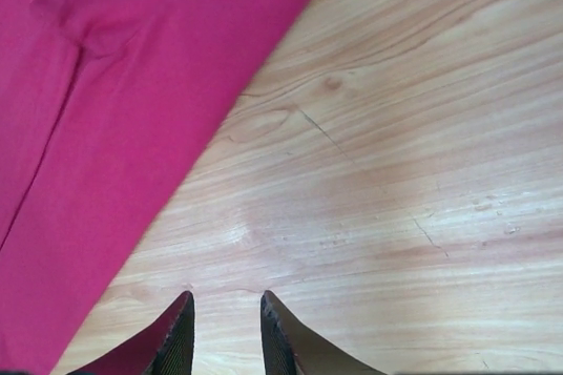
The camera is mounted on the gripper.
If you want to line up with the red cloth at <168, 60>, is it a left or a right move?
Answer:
Pretty sure it's left.
